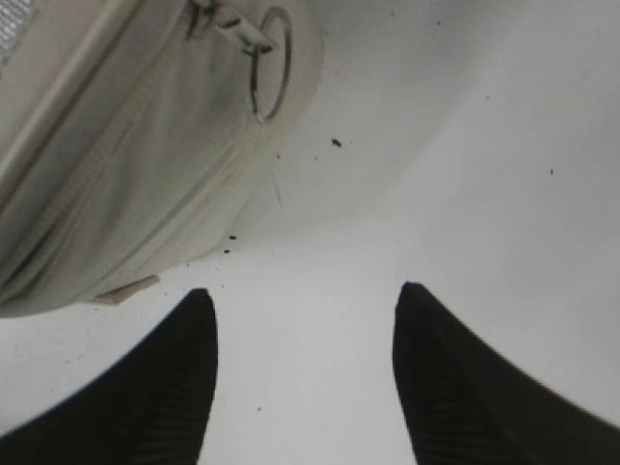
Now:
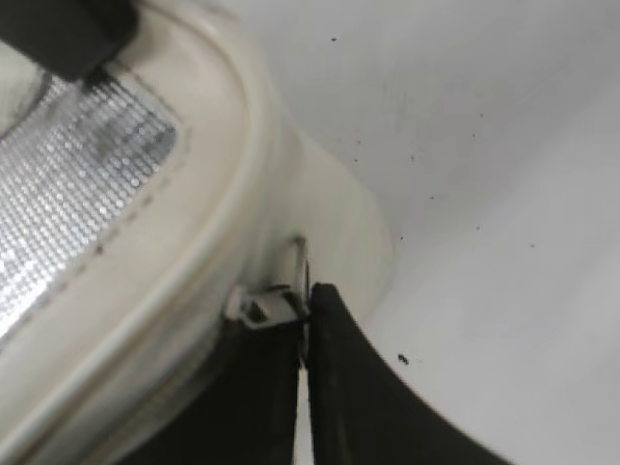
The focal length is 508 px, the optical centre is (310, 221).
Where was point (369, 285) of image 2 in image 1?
[326, 82]
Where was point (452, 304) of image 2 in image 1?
[394, 88]
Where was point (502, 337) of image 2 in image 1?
[434, 108]
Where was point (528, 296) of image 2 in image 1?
[453, 71]
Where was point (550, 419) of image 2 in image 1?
[473, 164]
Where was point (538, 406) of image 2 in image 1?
[463, 156]
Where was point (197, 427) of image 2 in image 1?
on the gripper
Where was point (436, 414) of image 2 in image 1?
on the gripper
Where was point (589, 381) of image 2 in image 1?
[501, 130]
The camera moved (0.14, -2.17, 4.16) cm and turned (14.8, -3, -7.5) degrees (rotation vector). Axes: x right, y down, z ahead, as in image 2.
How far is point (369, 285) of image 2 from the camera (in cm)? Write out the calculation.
Same point in image 1: (326, 82)
Lens distortion: small
Corrected for the turn = (326, 82) rotated by (-14.8, 3, 7.5) degrees = (361, 221)
Shift in y = 221 - 285 = -64 px
Pixels from centre = 221 - 221 = 0 px
Depth = (focal length * move down - pixels from centre * move ahead) / shift = (508 * (-2.17) - 0 * 4.16) / (-64) = (-1102.36 - 0) / (-64) = -1102.36 / (-64) = 17.2 cm
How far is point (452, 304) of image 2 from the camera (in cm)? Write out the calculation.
Same point in image 1: (394, 88)
Lens distortion: small
Corrected for the turn = (394, 88) rotated by (-14.8, 3, 7.5) degrees = (427, 235)
Shift in y = 235 - 304 = -69 px
Pixels from centre = 235 - 221 = 14 px
Depth = (focal length * move down - pixels from centre * move ahead) / shift = (508 * (-2.17) - 14 * 4.16) / (-69) = (-1102.36 - 58.24) / (-69) = -1160.6 / (-69) = 16.8 cm
